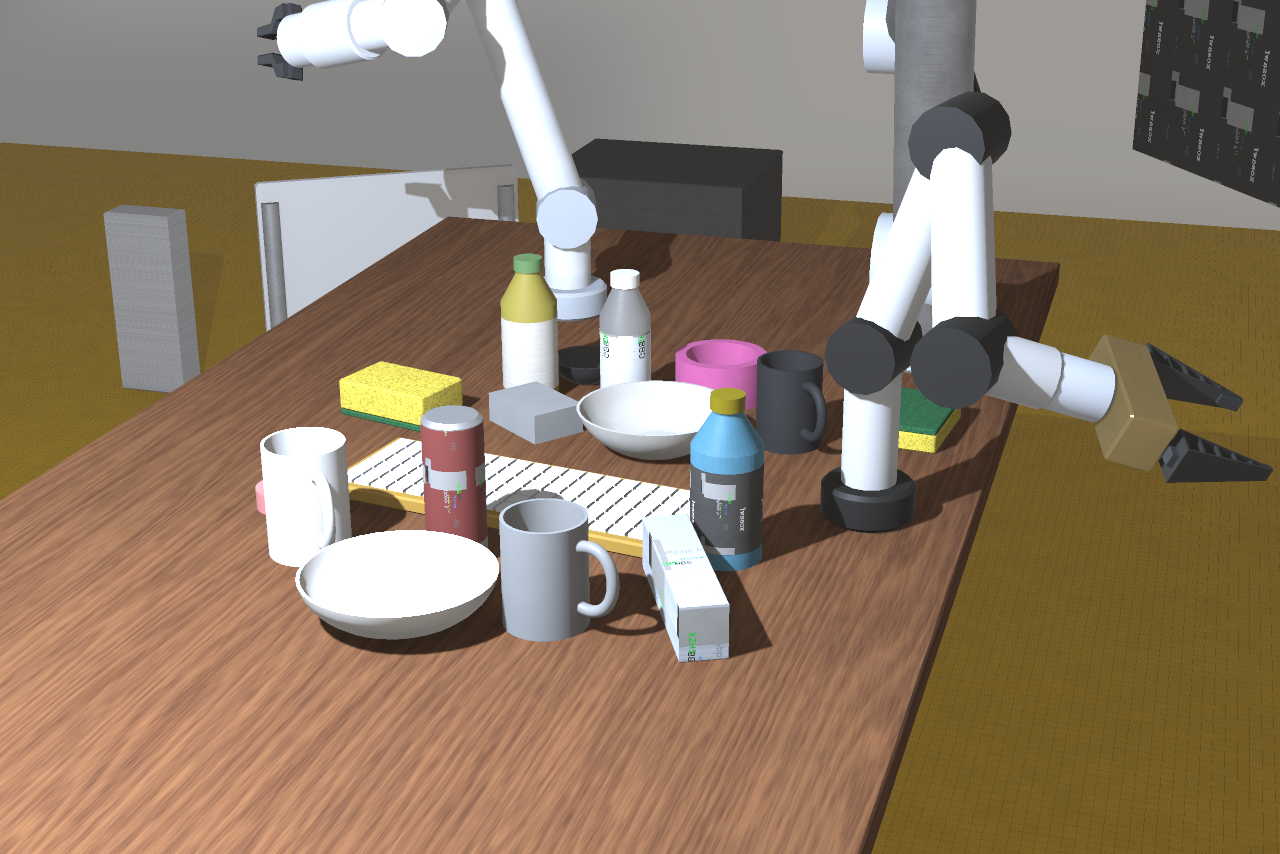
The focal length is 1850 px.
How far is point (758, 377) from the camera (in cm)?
183.2
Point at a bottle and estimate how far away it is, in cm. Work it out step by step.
Position in the image: (625, 332)
Opposite edges: (625, 269), (625, 382)
Span in the image = 382 - 269 = 113 px
Real span ~ 11.8 cm
Depth = focal length * real span / span in the image = 1850 * 11.8 / 113 = 193.2 cm
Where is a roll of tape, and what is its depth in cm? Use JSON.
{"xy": [720, 365], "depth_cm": 194.0}
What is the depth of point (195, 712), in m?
1.365
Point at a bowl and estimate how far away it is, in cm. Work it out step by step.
Position in the image: (397, 582)
Opposite edges: (296, 584), (494, 584)
Span in the image = 494 - 296 = 198 px
Real span ~ 15.9 cm
Depth = focal length * real span / span in the image = 1850 * 15.9 / 198 = 148.6 cm
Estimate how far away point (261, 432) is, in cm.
189.7
